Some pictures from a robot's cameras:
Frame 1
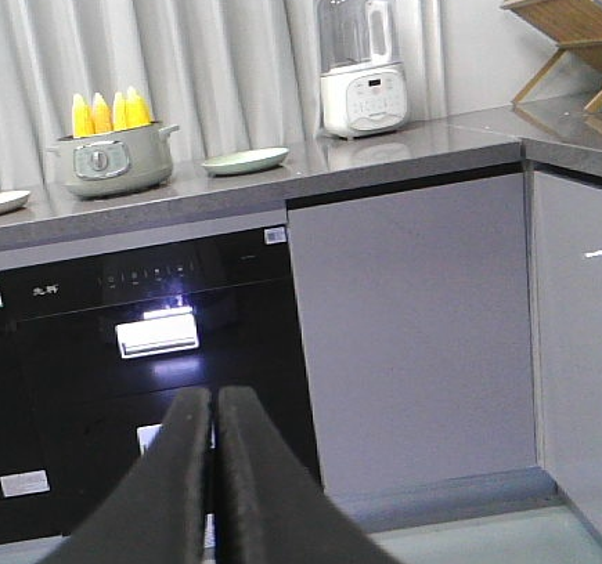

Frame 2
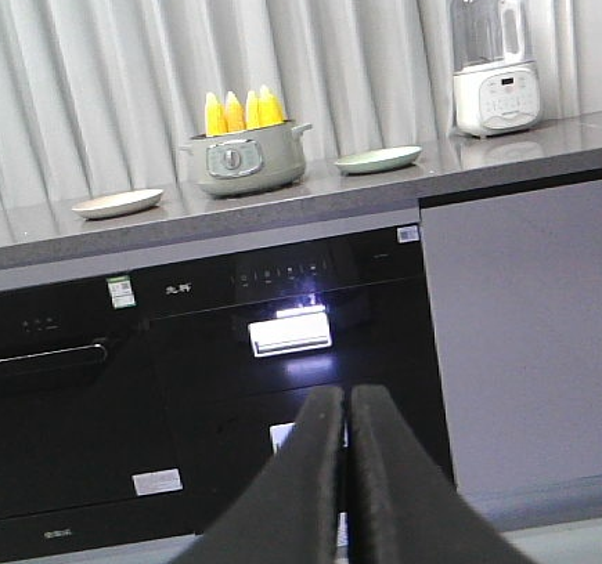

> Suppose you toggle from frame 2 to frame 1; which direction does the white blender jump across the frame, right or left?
Left
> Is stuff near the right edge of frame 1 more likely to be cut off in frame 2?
Yes
